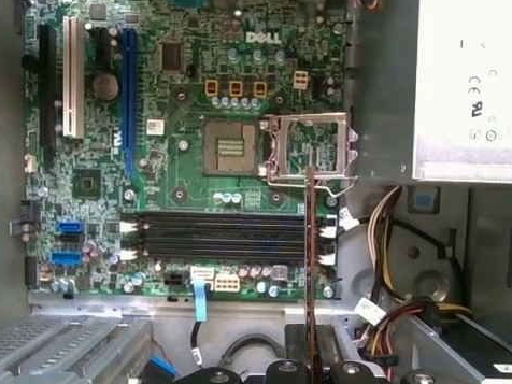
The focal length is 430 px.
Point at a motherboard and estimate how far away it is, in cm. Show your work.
Location: (182, 110)
Opposite edges: (26, 133), (353, 149)
Size in pixels = √((353 − 26)² + (149 − 133)²) = 327 px
True size ≈ 24.8 cm
Distance from the camera = focal length × true size / size in pixels = 430 × 24.8 / 327 = 32.6 cm
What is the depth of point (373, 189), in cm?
34.2
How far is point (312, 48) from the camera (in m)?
0.32
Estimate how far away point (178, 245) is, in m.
0.33
